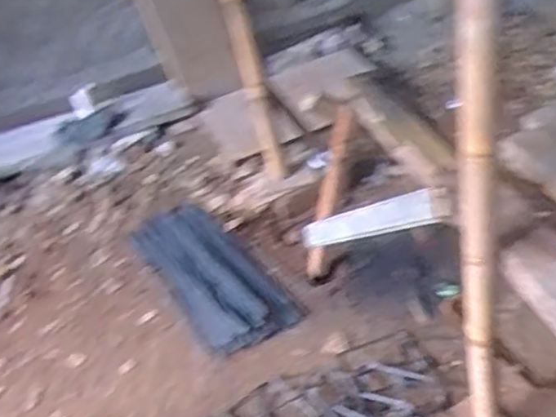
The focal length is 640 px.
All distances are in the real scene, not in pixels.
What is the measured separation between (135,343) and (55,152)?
3.669ft

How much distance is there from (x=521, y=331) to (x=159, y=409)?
103.9 cm

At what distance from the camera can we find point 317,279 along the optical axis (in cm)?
205.2

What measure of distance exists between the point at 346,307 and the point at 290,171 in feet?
1.956

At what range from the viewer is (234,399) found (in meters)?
1.779

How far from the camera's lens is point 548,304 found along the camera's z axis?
101.5cm

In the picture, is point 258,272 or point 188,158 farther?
point 188,158

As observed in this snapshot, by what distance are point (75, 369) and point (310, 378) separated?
73.4 centimetres

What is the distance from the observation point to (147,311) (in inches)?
82.55

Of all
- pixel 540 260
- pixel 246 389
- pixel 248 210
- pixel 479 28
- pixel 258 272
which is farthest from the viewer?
pixel 248 210

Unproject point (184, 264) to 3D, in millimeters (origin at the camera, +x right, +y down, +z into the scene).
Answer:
(-296, 185, 2166)

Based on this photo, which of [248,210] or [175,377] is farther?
[248,210]

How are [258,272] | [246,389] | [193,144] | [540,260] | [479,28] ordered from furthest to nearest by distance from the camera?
[193,144] → [258,272] → [246,389] → [540,260] → [479,28]

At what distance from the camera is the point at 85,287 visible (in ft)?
7.372

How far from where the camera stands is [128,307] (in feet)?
6.976

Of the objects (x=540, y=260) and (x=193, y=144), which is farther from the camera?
(x=193, y=144)

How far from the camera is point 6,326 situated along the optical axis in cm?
217.0

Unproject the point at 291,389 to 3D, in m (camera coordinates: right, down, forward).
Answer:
(0.040, 0.491, 1.749)

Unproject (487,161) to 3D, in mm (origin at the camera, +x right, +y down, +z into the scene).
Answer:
(337, -77, 1003)

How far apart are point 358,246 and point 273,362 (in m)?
0.483

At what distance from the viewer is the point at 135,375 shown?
190.6cm

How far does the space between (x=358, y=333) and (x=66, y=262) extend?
1.094 metres

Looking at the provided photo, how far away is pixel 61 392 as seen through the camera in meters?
1.962
